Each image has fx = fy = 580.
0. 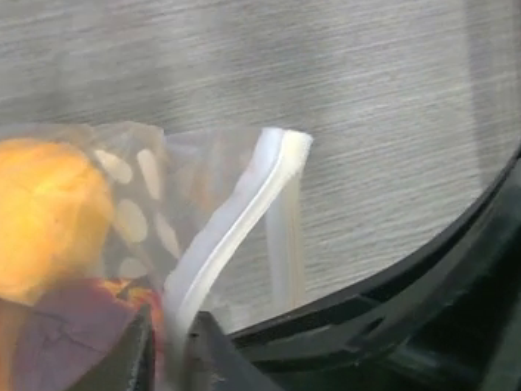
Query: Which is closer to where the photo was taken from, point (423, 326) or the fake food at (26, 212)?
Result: point (423, 326)
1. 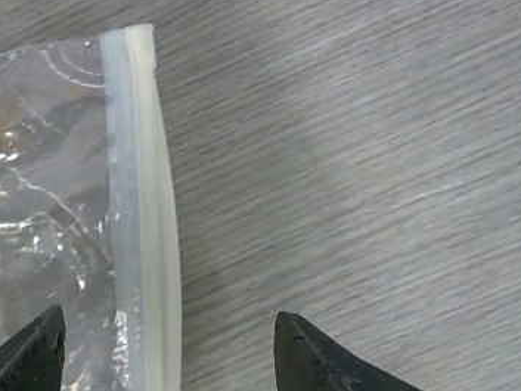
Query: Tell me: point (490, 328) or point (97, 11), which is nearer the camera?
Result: point (97, 11)
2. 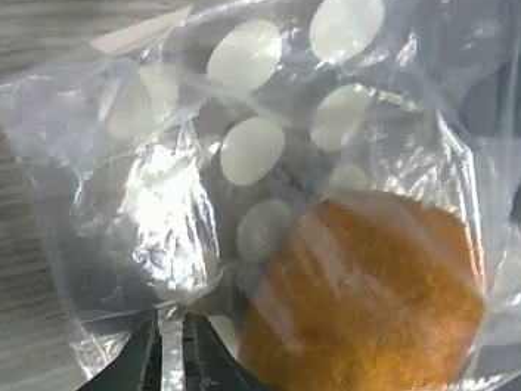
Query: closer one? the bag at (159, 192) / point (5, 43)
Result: point (5, 43)
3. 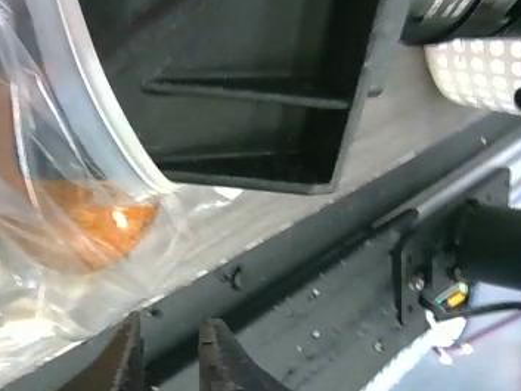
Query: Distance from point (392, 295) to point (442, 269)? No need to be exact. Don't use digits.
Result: six centimetres
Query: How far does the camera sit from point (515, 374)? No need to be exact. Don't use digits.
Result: seventy centimetres
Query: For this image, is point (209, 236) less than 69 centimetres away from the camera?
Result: yes
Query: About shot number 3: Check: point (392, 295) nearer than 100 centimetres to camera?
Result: yes
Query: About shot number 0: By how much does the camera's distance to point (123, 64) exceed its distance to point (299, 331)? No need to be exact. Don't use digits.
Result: eleven centimetres
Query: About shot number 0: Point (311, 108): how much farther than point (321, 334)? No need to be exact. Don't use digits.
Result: sixteen centimetres
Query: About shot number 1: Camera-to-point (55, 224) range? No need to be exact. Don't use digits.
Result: seventeen centimetres
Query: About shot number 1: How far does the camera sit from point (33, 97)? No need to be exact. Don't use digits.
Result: seventeen centimetres
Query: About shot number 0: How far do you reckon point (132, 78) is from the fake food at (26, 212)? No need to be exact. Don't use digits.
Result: nine centimetres
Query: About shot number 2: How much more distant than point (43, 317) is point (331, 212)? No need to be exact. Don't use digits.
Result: two centimetres
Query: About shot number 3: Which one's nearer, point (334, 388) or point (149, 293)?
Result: point (149, 293)
